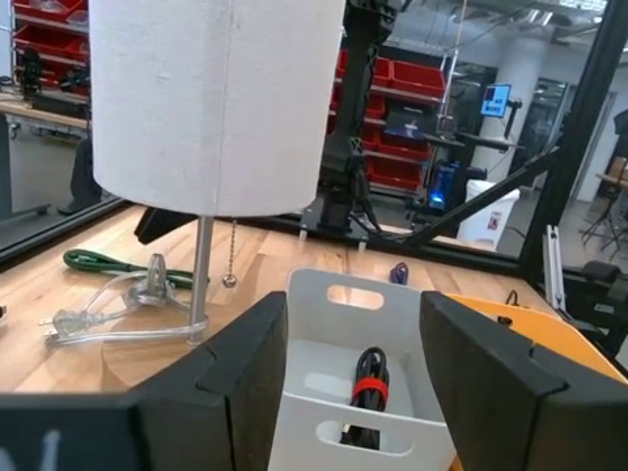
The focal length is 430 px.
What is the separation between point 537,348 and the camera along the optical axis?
0.072 meters

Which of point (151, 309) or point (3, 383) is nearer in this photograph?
point (3, 383)

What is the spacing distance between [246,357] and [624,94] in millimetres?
5326

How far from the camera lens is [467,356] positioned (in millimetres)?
79

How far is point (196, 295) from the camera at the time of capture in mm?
344

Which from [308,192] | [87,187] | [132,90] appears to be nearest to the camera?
[132,90]

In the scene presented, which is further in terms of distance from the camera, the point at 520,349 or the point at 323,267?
the point at 323,267

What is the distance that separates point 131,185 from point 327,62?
0.140 m

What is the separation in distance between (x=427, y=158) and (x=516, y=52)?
56.29 inches

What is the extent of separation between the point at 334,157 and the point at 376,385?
44.5 cm

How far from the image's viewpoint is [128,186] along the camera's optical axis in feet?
0.819

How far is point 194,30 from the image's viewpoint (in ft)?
0.701

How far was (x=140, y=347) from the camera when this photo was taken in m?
0.340

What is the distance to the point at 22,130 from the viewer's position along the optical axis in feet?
13.117

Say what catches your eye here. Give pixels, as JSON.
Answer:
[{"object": "black cable", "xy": [365, 380]}]

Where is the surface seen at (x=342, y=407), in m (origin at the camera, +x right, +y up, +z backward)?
(0.017, -0.101, -0.247)

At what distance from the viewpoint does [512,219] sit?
3.322m

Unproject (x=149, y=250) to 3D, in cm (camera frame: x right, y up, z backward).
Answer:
(-23.7, -2.2, -61.3)
